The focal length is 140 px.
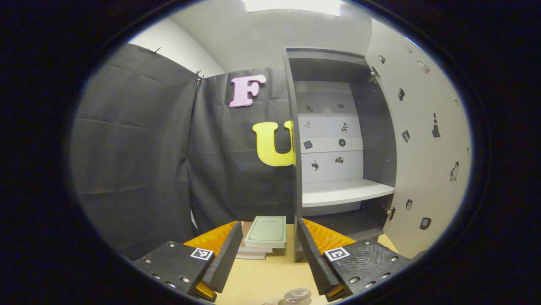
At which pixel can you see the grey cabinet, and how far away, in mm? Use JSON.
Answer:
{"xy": [342, 192], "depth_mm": 429}

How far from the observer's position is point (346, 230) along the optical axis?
0.431 meters

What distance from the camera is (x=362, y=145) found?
614 mm

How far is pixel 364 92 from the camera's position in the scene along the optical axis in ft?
1.623

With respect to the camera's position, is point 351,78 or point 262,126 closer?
point 351,78

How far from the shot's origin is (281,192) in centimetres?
85.7

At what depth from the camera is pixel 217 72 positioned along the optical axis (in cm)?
193.8

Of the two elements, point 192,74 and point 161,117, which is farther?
point 192,74

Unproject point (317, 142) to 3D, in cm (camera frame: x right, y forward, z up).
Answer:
(24.9, 66.4, 6.7)

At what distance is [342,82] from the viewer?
2.112 ft

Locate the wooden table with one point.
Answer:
(258, 279)

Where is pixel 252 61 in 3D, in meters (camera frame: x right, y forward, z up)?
(-0.330, 2.028, 2.056)

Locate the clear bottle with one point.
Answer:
(297, 294)

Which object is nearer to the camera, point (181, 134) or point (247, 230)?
point (247, 230)

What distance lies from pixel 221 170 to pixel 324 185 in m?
0.688

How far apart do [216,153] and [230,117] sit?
31.6 cm

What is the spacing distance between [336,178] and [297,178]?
393mm

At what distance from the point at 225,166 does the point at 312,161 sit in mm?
601

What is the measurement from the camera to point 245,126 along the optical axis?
931 millimetres

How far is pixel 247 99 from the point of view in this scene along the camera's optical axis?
956 millimetres
